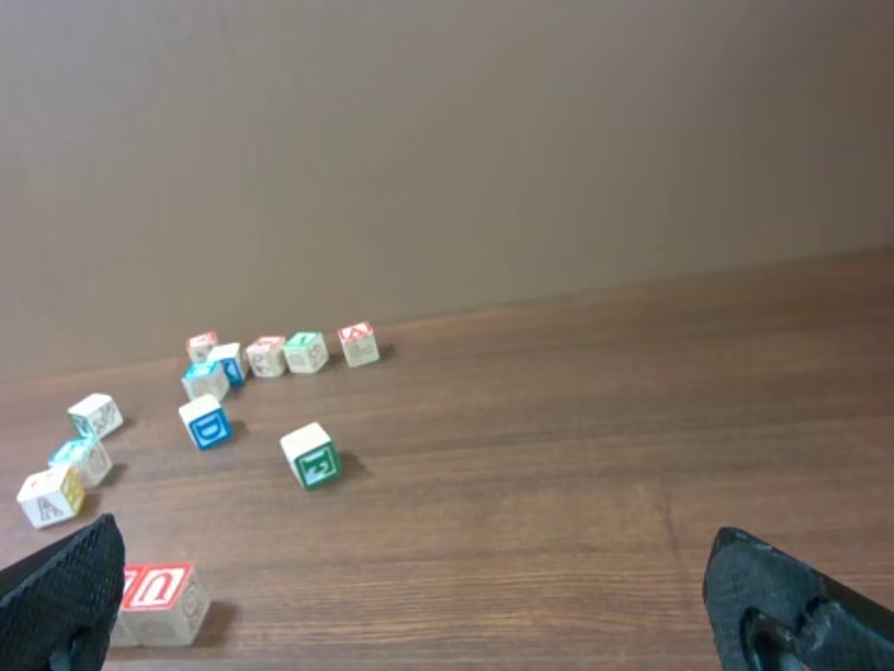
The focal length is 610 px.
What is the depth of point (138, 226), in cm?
63.0
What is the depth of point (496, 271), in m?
0.616
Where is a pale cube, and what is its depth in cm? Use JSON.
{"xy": [95, 416], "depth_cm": 54.9}
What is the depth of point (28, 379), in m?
0.729
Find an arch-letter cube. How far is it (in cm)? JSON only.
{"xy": [51, 494], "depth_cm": 43.7}
